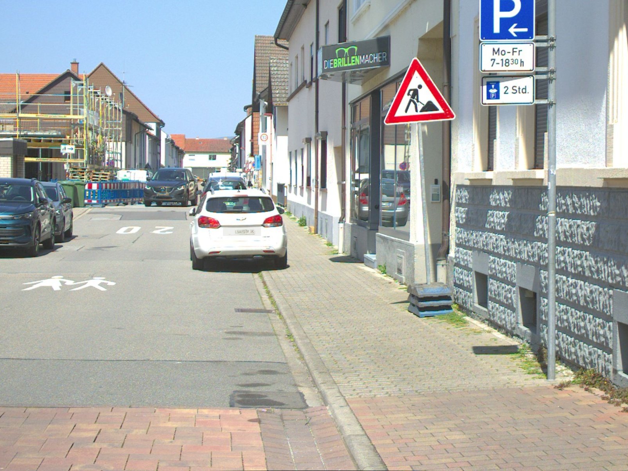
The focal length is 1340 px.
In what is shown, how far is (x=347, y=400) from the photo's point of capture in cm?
1015

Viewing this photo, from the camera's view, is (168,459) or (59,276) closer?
(168,459)

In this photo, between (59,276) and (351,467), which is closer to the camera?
(351,467)

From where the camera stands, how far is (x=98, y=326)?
1478 centimetres

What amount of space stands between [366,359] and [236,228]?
41.0 feet

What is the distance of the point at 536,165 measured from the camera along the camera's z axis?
497 inches

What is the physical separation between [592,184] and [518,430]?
2636 millimetres

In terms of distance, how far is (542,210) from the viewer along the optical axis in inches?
475

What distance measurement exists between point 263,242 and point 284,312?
708 cm

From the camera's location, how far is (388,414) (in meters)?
9.37

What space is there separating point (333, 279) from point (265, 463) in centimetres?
1430

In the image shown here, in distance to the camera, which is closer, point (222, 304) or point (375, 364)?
point (375, 364)

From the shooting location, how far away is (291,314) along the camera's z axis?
1682cm

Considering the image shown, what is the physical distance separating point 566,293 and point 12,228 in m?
19.2

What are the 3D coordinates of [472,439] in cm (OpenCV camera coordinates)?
(97, 124, 823)

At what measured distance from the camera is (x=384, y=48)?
884 inches

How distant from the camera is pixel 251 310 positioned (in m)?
17.7

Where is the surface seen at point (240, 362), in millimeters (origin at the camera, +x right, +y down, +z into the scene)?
(-671, 1150, 12303)

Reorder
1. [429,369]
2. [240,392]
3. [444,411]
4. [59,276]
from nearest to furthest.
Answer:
[444,411]
[240,392]
[429,369]
[59,276]

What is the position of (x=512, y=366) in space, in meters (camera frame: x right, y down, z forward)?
(1.67, 1.10, 11.32)

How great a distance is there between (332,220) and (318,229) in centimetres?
397

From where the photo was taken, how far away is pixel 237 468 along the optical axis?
7.77 m

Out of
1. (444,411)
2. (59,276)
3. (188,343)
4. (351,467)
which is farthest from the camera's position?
(59,276)
